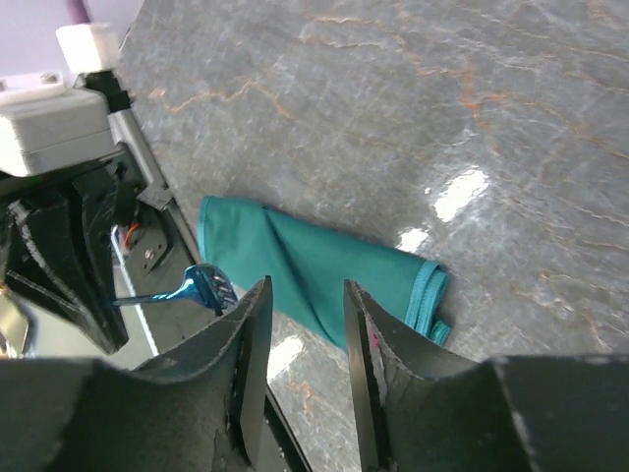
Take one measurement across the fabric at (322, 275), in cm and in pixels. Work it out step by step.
Physical size ~ 8.5 cm
Opposite edges: (305, 326), (337, 232)
Size in the image = sqrt((337 - 305)**2 + (326 - 232)**2) = 99 px
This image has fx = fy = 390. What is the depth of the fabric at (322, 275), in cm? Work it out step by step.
Depth = focal length * physical size / size in the image = 390 * 8.5 / 99 = 33.5 cm
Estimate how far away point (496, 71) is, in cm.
26.5
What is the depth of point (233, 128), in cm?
42.1
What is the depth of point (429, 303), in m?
0.26
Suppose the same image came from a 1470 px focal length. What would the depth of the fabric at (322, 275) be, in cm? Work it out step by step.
Depth = focal length * physical size / size in the image = 1470 * 8.5 / 99 = 126.2 cm
